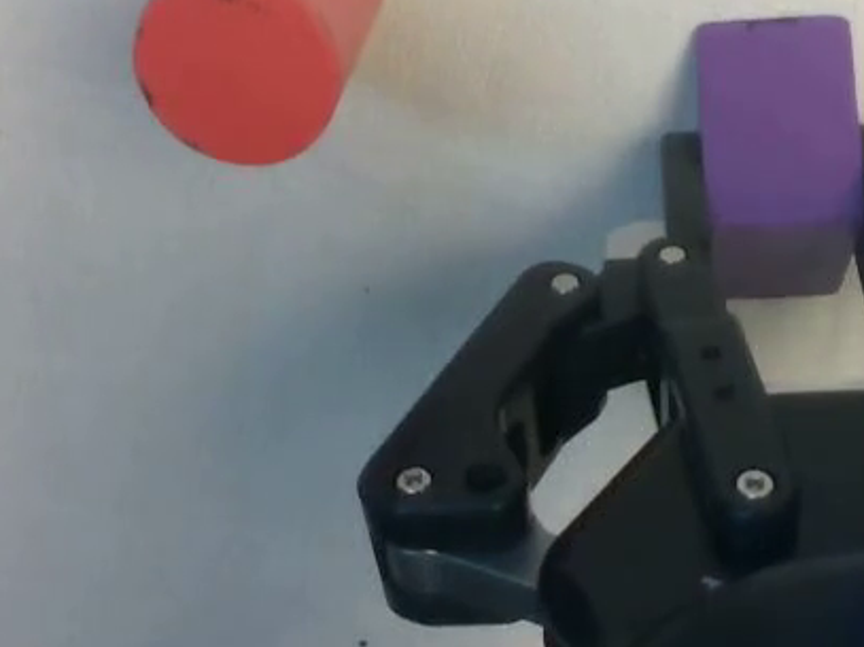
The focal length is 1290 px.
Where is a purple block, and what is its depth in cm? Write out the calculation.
Position in the image: (775, 77)
Edges: (773, 19), (790, 294)
Apparent size = √((790 − 773)² + (294 − 19)²) = 276 px
True size ≈ 5.3 cm
Distance from the camera = focal length × true size ÷ apparent size = 1290 × 5.3 ÷ 276 = 24.8 cm
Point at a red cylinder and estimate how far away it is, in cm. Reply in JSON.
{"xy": [253, 39], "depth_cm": 18.0}
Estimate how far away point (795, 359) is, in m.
0.281
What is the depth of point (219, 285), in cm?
26.6
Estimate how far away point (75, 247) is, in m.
0.261
